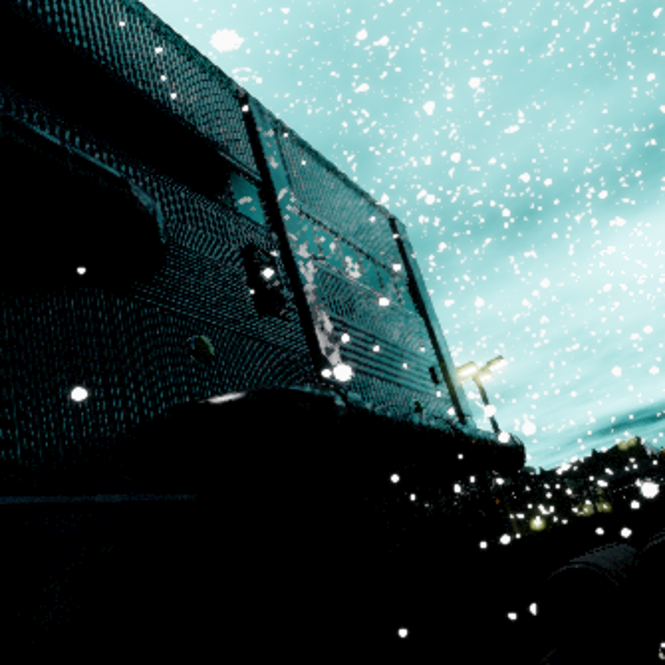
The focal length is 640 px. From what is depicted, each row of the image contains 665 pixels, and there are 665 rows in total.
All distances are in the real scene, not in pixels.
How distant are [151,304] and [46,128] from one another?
2856 mm

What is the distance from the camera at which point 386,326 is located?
1765 cm

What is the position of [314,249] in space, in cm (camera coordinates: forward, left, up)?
(1611, 42, 207)

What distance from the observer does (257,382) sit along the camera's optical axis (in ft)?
36.3

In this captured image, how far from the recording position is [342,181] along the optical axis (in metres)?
19.8

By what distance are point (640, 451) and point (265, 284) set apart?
225 ft

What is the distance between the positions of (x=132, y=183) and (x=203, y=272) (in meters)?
2.79

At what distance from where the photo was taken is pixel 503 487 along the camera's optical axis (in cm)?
5485

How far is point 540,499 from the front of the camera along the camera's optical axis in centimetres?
3802

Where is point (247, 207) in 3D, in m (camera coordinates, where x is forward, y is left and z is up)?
(13.98, 1.81, 2.67)

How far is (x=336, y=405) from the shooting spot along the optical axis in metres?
9.68

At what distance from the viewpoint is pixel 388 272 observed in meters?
20.3

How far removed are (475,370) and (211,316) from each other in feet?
48.2

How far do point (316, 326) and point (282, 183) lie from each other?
3.94 meters

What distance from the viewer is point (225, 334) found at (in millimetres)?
10901

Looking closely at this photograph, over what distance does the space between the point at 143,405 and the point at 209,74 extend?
939cm

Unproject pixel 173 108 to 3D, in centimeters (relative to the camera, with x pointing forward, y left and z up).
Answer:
(1289, 308, 437)

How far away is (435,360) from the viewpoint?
2015 centimetres
